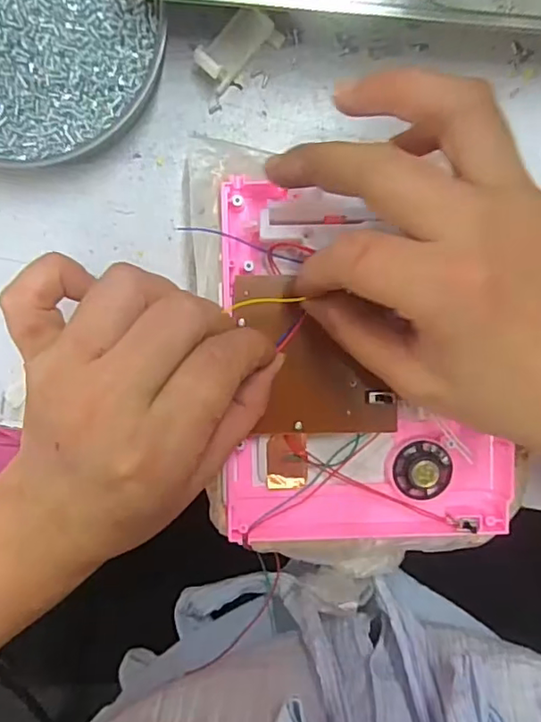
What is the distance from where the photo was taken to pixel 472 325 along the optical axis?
172 millimetres

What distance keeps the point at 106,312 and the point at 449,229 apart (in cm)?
11.6

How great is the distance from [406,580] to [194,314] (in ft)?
0.779

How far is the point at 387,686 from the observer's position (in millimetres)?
239

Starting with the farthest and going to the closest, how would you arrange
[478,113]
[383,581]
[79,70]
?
[383,581], [79,70], [478,113]

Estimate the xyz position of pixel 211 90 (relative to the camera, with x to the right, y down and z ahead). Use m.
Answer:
(-0.029, -0.133, 0.278)

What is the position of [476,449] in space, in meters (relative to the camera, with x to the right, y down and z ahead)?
(0.099, 0.043, 0.272)

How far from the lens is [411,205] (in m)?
0.181

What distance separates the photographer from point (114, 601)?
397 mm

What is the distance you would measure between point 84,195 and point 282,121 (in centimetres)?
10.6

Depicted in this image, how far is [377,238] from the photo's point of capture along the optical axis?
18.5 centimetres

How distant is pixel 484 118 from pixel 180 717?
0.823ft

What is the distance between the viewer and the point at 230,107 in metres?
0.280

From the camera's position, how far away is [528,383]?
18.0 cm

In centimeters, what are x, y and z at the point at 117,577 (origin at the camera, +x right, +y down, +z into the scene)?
(-11.0, 15.5, 40.4)

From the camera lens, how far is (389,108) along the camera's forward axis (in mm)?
193

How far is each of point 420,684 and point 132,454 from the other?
0.154 m

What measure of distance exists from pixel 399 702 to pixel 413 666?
16 millimetres

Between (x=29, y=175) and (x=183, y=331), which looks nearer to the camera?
(x=183, y=331)

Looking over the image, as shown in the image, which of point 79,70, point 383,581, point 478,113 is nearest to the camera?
point 478,113

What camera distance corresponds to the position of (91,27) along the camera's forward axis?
0.256m

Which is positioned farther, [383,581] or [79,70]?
[383,581]
